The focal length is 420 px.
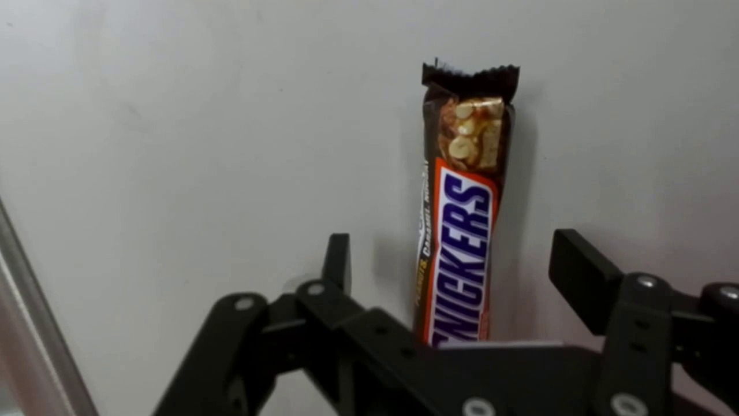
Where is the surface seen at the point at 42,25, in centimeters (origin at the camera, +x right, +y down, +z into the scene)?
(-12.6, -6.8, 16.0)

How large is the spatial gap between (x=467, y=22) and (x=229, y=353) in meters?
0.136

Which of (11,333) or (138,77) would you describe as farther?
(11,333)

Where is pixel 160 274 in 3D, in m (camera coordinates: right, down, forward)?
(-0.093, 0.031, 0.185)

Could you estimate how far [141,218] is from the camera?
0.179m

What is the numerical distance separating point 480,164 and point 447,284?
4.7 centimetres

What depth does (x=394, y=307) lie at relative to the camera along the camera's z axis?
0.186m

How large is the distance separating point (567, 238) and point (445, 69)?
7.2 cm

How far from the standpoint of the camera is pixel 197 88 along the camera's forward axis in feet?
0.540

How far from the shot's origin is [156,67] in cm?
16.3

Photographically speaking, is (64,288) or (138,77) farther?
(64,288)

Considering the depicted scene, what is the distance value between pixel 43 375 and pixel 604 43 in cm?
27.8

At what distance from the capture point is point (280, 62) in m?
0.161

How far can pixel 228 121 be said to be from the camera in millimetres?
167

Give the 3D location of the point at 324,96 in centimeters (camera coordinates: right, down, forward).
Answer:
(-1.9, -4.2, 16.4)

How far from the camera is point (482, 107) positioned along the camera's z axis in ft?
0.466

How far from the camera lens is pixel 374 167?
17.1 centimetres

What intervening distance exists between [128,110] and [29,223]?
0.069 meters

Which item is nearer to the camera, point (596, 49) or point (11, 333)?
point (596, 49)

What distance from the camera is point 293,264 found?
18.2 cm

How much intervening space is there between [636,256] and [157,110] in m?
0.205
